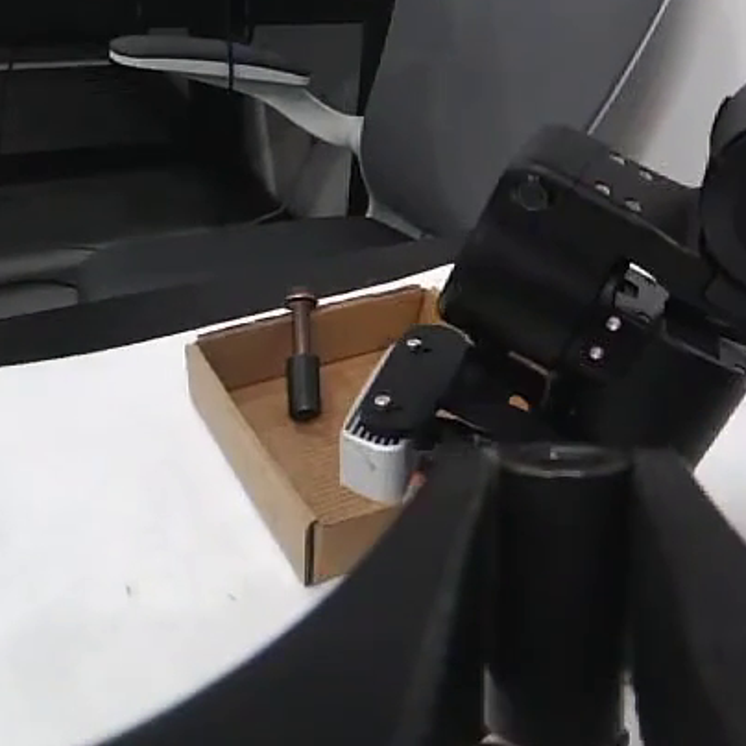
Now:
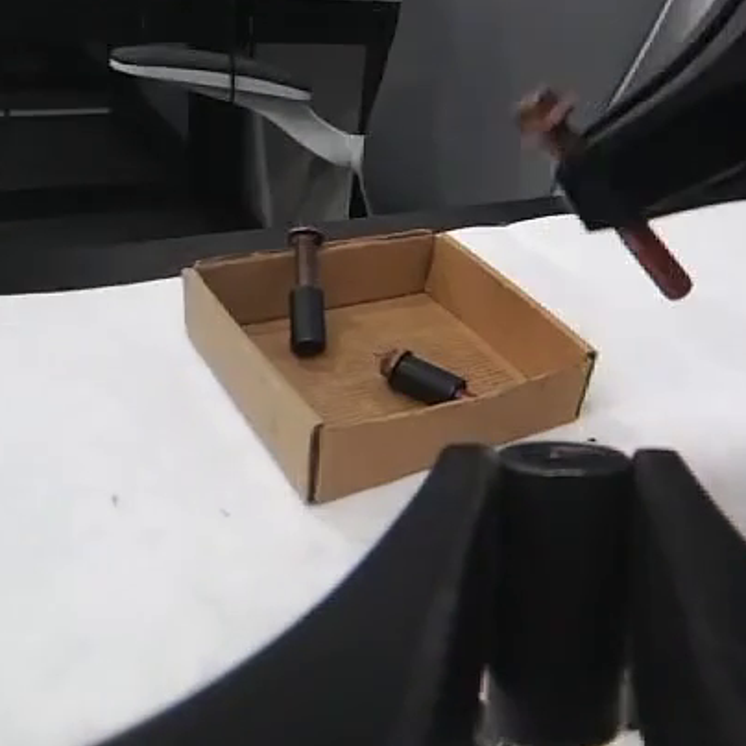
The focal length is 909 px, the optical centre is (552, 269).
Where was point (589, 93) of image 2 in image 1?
[584, 97]
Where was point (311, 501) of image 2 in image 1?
[309, 584]
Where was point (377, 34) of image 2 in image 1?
[375, 11]
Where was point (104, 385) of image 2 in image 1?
[115, 460]
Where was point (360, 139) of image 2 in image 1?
[359, 121]
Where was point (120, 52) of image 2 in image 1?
[118, 43]
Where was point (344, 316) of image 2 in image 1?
[339, 373]
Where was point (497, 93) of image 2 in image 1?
[492, 89]
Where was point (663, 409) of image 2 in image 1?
hidden
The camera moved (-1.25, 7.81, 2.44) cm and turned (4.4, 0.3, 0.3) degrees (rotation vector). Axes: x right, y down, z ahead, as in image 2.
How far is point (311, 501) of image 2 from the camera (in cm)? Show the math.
Match in image 1: (309, 584)
Lens distortion: small
Corrected for the turn = (309, 584) rotated by (-4.4, -0.3, -0.3) degrees = (298, 666)
Shift in y = 666 - 501 = 165 px
Pixels from centre = 666 - 269 = 397 px
Depth = (focal length * move down - pixels from centre * move ahead) / shift = (909 * 7.81 - 397 * 2.44) / 165 = (7099.29 - 968.68) / 165 = 6130.61 / 165 = 37.2 cm
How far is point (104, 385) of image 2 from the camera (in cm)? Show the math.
Match in image 1: (115, 460)
Lens distortion: small
Corrected for the turn = (115, 460) rotated by (-4.4, -0.3, -0.3) degrees = (102, 537)
Shift in y = 537 - 385 = 152 px
Pixels from centre = 537 - 269 = 268 px
Depth = (focal length * move down - pixels from centre * move ahead) / shift = (909 * 7.81 - 268 * 2.44) / 152 = (7099.29 - 653.92) / 152 = 6445.37 / 152 = 42.4 cm
